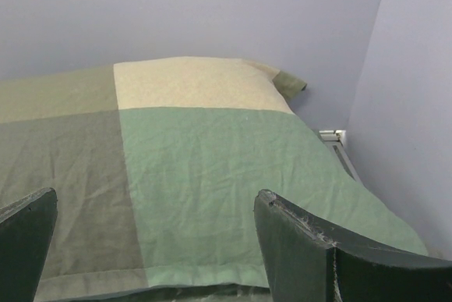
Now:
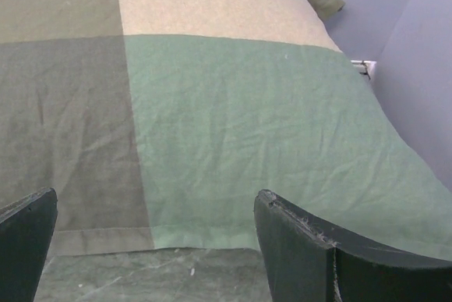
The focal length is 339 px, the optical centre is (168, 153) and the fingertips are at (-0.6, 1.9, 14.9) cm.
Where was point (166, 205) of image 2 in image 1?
[157, 245]
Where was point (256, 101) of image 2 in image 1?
[224, 152]
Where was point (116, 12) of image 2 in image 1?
[113, 94]
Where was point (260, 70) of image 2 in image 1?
[227, 129]
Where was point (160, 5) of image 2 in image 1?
[147, 88]
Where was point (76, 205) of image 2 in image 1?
[80, 247]
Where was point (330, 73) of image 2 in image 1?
[284, 129]
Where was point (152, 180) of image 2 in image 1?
[144, 222]
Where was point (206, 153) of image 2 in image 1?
[187, 196]
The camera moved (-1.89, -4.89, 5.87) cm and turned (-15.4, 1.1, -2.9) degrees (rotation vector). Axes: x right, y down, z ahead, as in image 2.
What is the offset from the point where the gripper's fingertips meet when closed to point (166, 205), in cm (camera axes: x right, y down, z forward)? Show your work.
Match in image 1: (157, 245)
Lens distortion: small
With the camera's turn undone = (157, 245) rotated by (15.4, -1.1, 2.9) degrees = (149, 151)
Parallax in y = 151 - 205 = -54 px
Pixels from centre = 151 - 153 = -2 px
Depth = (focal length × move down - pixels from centre × move ahead) / parallax = (339 × (-4.89) - (-2) × 5.87) / (-54) = (-1657.71 - (-11.74)) / (-54) = -1645.97 / (-54) = 30.5 cm
Right of the camera = (x - centre x) × depth / focal length = (166 - 168) × 30.5 / 339 = -0.2 cm
Down from the camera = (y - centre y) × depth / focal length = (205 - 153) × 30.5 / 339 = 4.7 cm
From the fingertips = (right, down, depth) - fingertips = (-0.2, 4.7, 30.5) - (-0.6, 1.9, 14.9) = (0.4, 2.8, 15.6) cm
If I closed now, would that point be between the fingertips? no
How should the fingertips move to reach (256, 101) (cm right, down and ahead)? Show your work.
Match in image 1: (224, 152)
Lens distortion: small
With the camera's turn undone = (224, 152) rotated by (15.4, -1.1, 2.9) degrees = (222, 62)
Parallax in y = 62 - 101 = -39 px
Pixels from centre = 62 - 153 = -91 px
Depth = (focal length × move down - pixels from centre × move ahead) / parallax = (339 × (-4.89) - (-91) × 5.87) / (-39) = (-1657.71 - (-534.17)) / (-39) = -1123.54 / (-39) = 28.8 cm
Right of the camera = (x - centre x) × depth / focal length = (256 - 168) × 28.8 / 339 = 7.5 cm
Down from the camera = (y - centre y) × depth / focal length = (101 - 153) × 28.8 / 339 = -4.4 cm
From the fingertips = (right, down, depth) - fingertips = (7.5, -4.4, 28.8) - (-0.6, 1.9, 14.9) = (8.1, -6.3, 13.9) cm
If I closed now, would that point be between the fingertips? no
